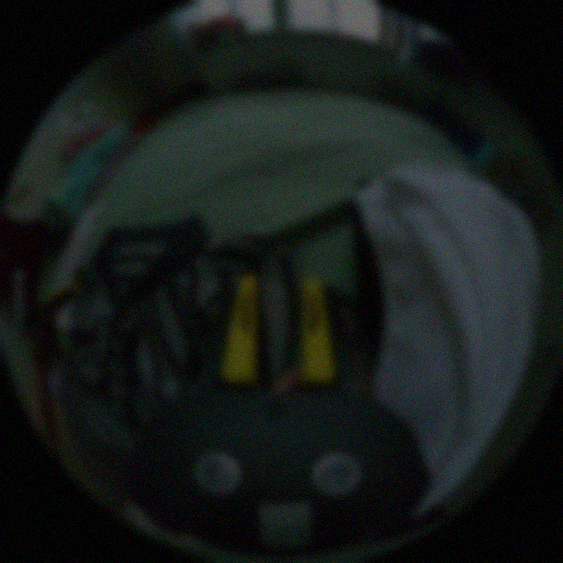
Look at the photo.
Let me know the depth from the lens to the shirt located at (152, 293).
~190 mm
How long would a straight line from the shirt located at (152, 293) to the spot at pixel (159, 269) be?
~35 mm
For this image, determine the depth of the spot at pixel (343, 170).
~253 mm
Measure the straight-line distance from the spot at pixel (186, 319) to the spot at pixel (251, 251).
~116 mm
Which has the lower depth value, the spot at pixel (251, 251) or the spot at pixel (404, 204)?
The spot at pixel (404, 204)
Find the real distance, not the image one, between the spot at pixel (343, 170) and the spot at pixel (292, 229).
~179 mm
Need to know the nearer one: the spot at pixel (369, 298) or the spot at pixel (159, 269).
The spot at pixel (369, 298)
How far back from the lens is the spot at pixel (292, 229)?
~210 mm
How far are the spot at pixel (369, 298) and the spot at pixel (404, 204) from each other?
~85 mm
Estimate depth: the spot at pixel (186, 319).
~180 mm
